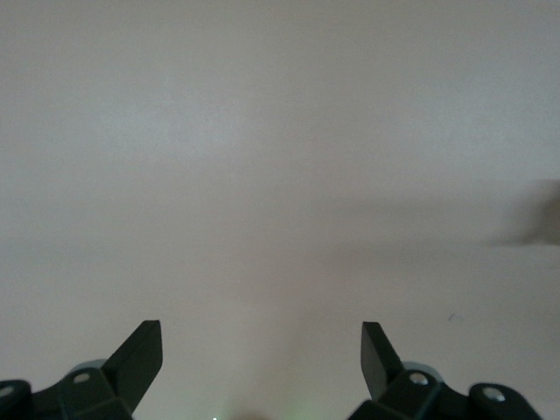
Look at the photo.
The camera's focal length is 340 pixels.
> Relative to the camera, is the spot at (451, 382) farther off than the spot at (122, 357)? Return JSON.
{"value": true}
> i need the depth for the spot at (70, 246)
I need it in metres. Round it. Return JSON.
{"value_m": 0.64}
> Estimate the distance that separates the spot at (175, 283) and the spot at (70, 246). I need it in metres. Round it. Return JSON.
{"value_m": 0.21}
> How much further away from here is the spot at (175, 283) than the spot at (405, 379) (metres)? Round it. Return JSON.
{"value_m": 0.54}
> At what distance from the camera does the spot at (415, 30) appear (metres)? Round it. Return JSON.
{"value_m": 0.57}
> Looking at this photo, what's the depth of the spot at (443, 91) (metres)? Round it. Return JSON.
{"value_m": 0.58}
